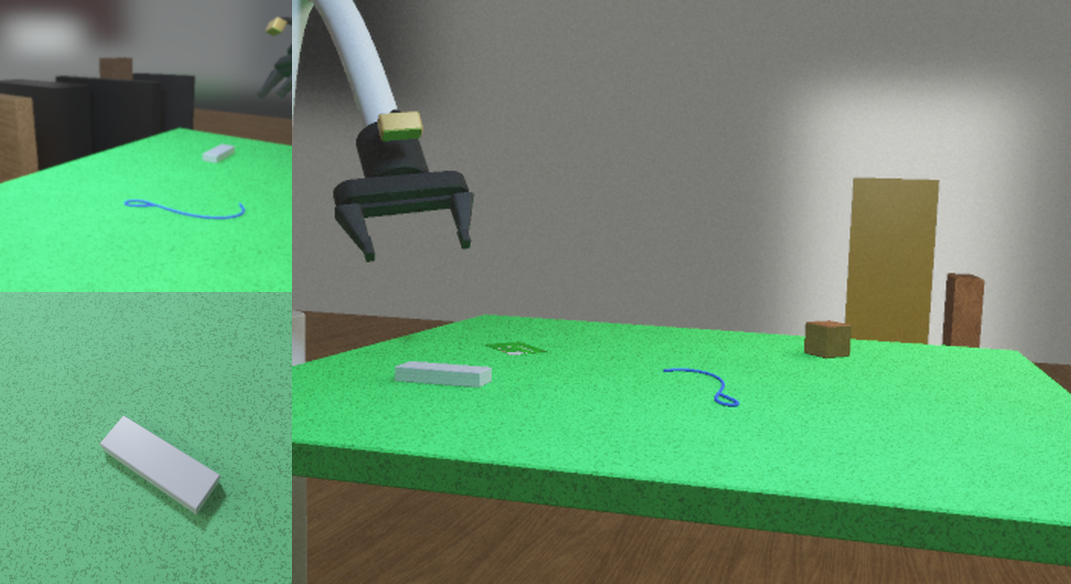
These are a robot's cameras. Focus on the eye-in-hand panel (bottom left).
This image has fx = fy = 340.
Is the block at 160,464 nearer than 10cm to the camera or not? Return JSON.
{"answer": false}
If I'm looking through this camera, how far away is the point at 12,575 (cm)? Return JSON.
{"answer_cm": 26.0}
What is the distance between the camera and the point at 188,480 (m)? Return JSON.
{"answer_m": 0.256}
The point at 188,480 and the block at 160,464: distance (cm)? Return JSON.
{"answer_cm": 2.5}
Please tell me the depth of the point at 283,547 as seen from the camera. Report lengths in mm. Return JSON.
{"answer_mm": 242}
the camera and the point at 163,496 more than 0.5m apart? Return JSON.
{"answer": false}
